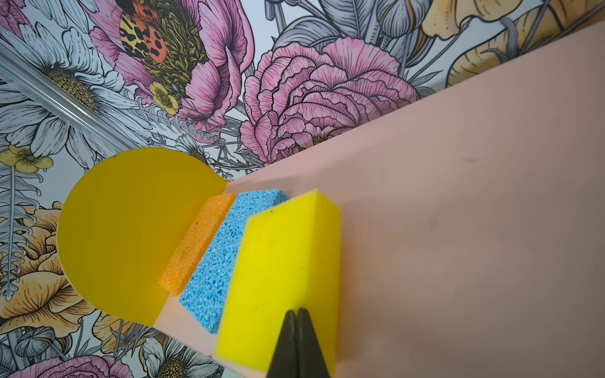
Moving straight along its axis, the tool tip reaches the level of the yellow sponge near x=286, y=273 after twenty-five millimetres.
Measured left/right from the fingertips, the yellow sponge near x=286, y=273 sits four millimetres to the left.
Seen from the camera, the blue sponge near x=202, y=298 lies at a depth of one hundred seventy-eight millimetres.
With respect to the fingers, the blue sponge near x=202, y=298 is located on the left.
